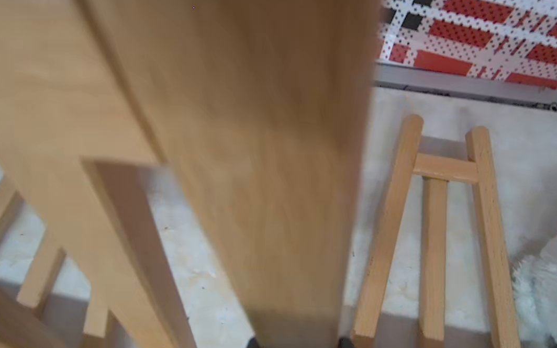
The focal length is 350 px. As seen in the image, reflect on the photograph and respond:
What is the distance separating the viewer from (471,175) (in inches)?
13.54

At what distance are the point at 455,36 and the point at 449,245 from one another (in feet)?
0.73

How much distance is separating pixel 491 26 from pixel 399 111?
0.425 feet

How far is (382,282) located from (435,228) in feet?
0.25

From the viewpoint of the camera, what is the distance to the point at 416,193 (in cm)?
36.7

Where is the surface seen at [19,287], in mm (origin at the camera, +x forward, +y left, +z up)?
(328, 236, -96)

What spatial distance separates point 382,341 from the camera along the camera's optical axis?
32.6 centimetres

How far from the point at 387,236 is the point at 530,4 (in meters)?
0.26

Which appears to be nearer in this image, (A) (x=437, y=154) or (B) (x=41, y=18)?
(B) (x=41, y=18)

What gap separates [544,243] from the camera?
357 millimetres

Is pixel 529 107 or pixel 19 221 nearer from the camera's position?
pixel 19 221

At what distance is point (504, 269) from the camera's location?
1.053 feet

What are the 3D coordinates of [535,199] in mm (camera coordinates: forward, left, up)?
(371, -276, -25)

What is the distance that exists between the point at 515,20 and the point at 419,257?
255 mm

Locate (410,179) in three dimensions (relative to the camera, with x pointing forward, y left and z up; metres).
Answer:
(0.340, -0.129, -0.004)

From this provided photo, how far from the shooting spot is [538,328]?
0.32 meters

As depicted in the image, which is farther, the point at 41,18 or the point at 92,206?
the point at 92,206

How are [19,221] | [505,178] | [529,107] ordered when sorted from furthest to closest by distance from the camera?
[529,107] → [505,178] → [19,221]

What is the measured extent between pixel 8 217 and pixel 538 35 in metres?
0.56

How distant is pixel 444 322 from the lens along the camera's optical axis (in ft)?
1.05

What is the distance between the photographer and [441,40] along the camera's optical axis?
1.334 ft

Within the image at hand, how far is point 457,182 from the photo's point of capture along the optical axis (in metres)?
0.37

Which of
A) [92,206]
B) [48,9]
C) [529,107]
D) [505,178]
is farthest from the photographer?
[529,107]
